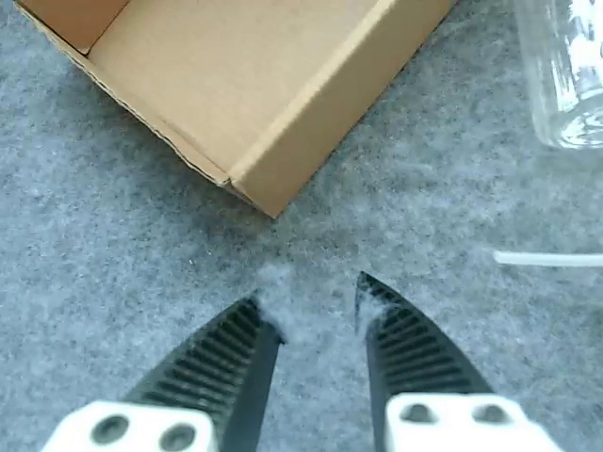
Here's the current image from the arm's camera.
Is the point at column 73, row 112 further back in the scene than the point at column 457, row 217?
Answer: Yes.
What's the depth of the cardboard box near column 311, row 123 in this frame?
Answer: 0.143 m.
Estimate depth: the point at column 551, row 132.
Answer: 0.151 m.
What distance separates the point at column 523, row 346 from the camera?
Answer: 0.136 m.
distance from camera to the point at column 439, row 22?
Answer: 0.172 m.
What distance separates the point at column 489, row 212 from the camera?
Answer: 0.149 m.
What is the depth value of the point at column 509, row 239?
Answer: 0.145 m.
